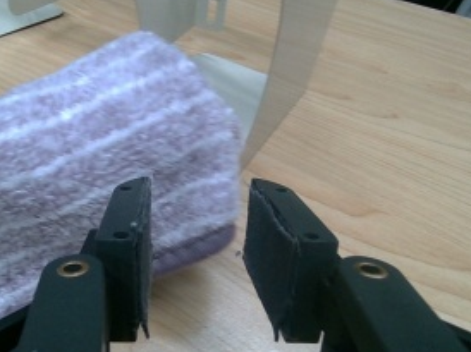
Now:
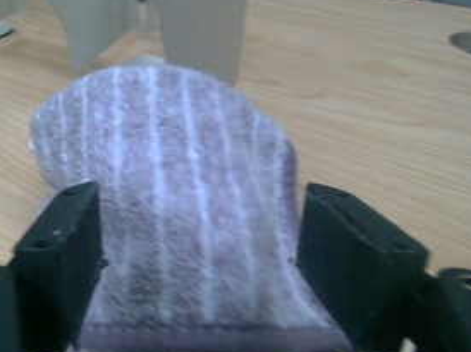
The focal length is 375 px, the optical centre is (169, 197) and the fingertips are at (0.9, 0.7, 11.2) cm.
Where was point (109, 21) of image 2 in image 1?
[176, 15]
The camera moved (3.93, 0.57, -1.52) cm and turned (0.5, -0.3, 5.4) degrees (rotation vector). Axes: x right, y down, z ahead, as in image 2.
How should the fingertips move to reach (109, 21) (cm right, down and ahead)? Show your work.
In image 1: (176, 15)
Lens distortion: small
Without the rotation = (176, 15) rotated by (-0.5, 0.3, -5.4) degrees = (161, 19)
Shift in x = 161 - 109 = 52 px
Pixels from centre = 161 - 169 = -8 px
Depth = (focal length * move right - pixels from centre * move ahead) / shift = (375 * 3.93 - (-8) * (-1.52)) / 52 = (1473.75 - 12.16) / 52 = 1461.59 / 52 = 28.1 cm
Right of the camera: about -4.6 cm
Down from the camera: about -13.3 cm
Offset = (right, down, depth) - fingertips = (-4.6, -13.3, 28.1) - (0.9, 0.7, 11.2) = (-5.5, -14.0, 16.9) cm
If I closed now, would that point be between the fingertips? no
